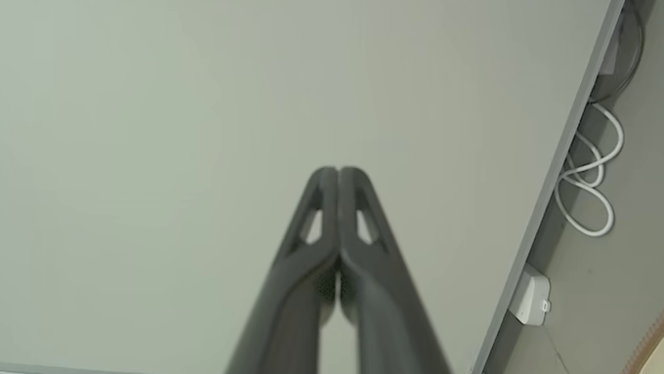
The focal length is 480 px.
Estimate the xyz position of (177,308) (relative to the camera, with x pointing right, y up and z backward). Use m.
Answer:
(-0.266, -0.207, -0.840)

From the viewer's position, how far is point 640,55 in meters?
0.668

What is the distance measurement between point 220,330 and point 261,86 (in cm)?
45.9

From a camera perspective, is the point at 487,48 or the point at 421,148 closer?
the point at 487,48

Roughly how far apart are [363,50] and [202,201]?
1.098ft

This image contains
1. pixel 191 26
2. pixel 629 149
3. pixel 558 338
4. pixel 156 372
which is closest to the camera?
pixel 191 26

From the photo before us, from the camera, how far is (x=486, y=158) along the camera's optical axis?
72.8 centimetres

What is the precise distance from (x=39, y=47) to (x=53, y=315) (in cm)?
46.9

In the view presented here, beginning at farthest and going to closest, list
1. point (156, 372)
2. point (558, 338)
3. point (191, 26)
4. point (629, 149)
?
point (156, 372) → point (558, 338) → point (629, 149) → point (191, 26)

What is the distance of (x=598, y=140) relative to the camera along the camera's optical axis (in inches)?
29.40

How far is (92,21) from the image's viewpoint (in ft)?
1.978

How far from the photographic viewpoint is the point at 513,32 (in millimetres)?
635

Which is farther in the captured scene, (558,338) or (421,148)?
(558,338)

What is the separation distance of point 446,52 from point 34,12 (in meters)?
0.538

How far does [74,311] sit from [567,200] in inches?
34.18

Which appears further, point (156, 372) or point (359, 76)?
point (156, 372)

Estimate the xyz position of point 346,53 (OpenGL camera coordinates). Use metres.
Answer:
(0.019, 0.182, -0.639)

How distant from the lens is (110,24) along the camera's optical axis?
60.5cm

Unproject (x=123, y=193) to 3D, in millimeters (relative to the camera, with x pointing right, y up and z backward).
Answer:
(-315, -9, -727)

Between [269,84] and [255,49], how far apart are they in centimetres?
5.1

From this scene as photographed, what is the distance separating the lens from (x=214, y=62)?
2.087 ft

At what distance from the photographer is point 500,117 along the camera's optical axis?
695 mm

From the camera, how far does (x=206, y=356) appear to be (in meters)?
0.900
